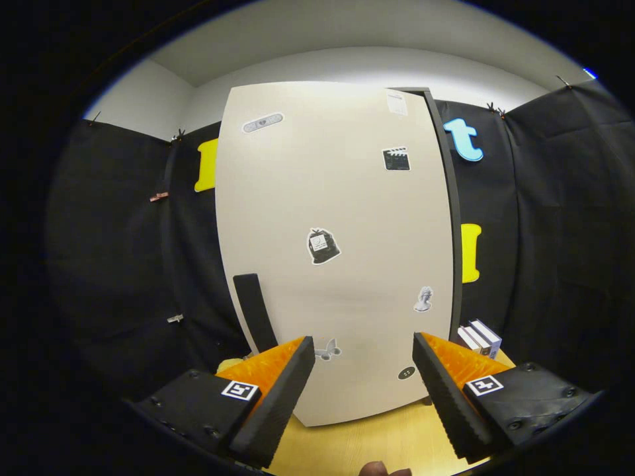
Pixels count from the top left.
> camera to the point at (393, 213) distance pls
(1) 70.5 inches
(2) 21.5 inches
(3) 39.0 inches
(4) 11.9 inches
(4)
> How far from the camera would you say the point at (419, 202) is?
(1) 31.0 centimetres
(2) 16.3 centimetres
(1)
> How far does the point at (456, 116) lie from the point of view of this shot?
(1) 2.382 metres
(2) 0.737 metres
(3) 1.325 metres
(2)
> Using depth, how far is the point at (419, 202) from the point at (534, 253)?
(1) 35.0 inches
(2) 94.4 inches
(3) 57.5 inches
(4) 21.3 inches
(1)
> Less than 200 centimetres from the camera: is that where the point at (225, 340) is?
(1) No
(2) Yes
(2)
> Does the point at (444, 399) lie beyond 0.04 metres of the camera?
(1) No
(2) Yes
(2)
